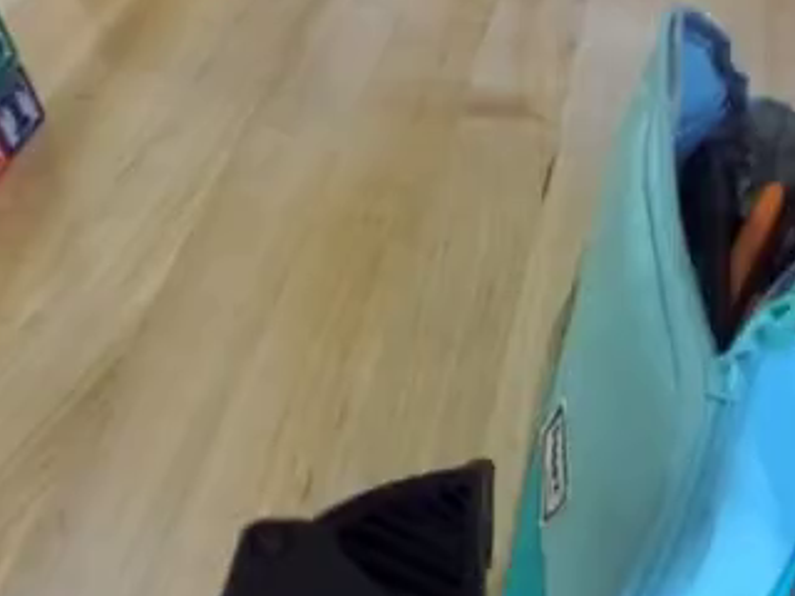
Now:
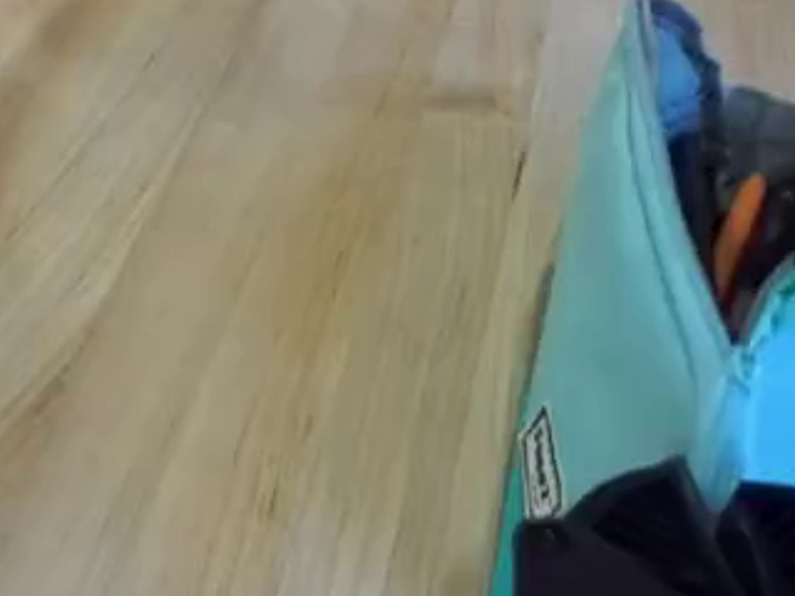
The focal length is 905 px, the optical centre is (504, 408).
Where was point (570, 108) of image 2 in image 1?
[600, 115]
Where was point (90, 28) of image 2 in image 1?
[148, 39]
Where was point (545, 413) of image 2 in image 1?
[561, 411]
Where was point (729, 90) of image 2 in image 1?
[754, 101]
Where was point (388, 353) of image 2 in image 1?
[419, 350]
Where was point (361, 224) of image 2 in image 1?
[397, 227]
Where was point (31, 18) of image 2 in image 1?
[93, 29]
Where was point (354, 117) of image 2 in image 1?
[393, 124]
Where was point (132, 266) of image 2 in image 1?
[183, 265]
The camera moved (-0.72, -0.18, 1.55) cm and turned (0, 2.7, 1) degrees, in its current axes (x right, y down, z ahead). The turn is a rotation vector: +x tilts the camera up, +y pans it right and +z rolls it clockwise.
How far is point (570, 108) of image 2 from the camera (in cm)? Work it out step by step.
In image 1: (600, 115)
Lens distortion: small
With the camera's turn undone = (600, 115) rotated by (0, -2.7, -1) degrees = (552, 115)
Parallax in x = 552 - 570 = -18 px
Pixels from centre = 552 - 504 = 48 px
Depth = (focal length * move right - pixels from centre * move ahead) / parallax = (905 * (-0.72) - 48 * 1.55) / (-18) = (-651.6 - 74.4) / (-18) = -726 / (-18) = 40.3 cm
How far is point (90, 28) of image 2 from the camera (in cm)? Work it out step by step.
In image 1: (148, 39)
Lens distortion: small
With the camera's turn undone = (148, 39) rotated by (0, -2.7, -1) degrees = (91, 38)
Parallax in y = 38 - 28 = 10 px
Pixels from centre = 38 - 408 = -370 px
Depth = (focal length * move down - pixels from centre * move ahead) / parallax = (905 * (-0.18) - (-370) * 1.55) / 10 = (-162.9 - (-573.5)) / 10 = 410.6 / 10 = 41.1 cm
